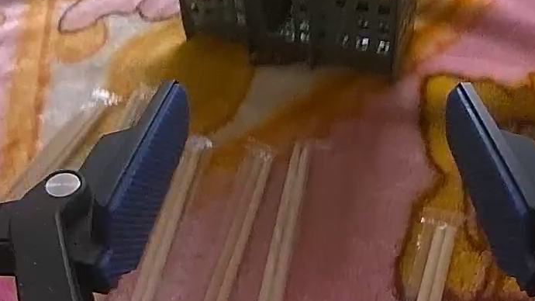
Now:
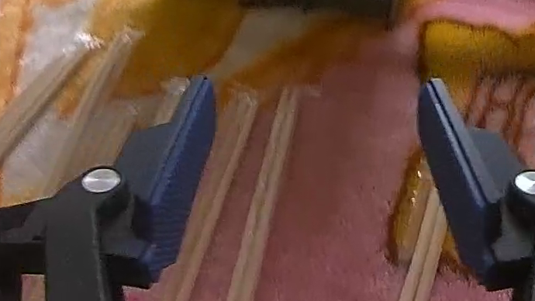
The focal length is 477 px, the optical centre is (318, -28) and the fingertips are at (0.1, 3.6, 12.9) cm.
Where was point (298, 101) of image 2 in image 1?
[309, 155]
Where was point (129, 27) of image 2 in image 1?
[144, 84]
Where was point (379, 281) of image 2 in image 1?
out of view
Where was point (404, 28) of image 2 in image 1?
[406, 82]
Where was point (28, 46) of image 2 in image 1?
[47, 102]
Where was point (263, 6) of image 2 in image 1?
[272, 64]
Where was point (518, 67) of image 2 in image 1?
[513, 117]
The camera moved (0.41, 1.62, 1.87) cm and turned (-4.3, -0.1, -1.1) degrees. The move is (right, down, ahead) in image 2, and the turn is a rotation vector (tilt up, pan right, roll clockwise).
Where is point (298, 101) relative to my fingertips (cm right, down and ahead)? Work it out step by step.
In image 1: (309, 155)
Lens distortion: too large to triangulate
Depth: about 24.9 cm
Right of the camera: about -1.1 cm
Down from the camera: about 6.9 cm
From the fingertips = (right, down, depth) - fingertips = (-1.1, 6.9, 24.9) - (0.1, 3.6, 12.9) = (-1.2, 3.3, 12.0) cm
Would closing now pinch that exact spot? no
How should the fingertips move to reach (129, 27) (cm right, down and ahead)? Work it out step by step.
In image 1: (144, 84)
Lens distortion: large, but it has little effect on this depth
With the camera's turn undone = (144, 84) rotated by (4.3, 0.1, 1.1) degrees = (146, 43)
Shift in x = 146 - 129 = 17 px
Pixels from centre = 146 - 318 = -172 px
Depth = (focal length * move right - pixels from centre * move ahead) / shift = (477 * 0.41 - (-172) * 1.87) / 17 = (195.57 - (-321.64)) / 17 = 517.21 / 17 = 30.4 cm
Right of the camera: about -12.9 cm
Down from the camera: about 3.8 cm
From the fingertips = (right, down, depth) - fingertips = (-12.9, 3.8, 30.4) - (0.1, 3.6, 12.9) = (-13.0, 0.2, 17.5) cm
Would closing now pinch that exact spot? no
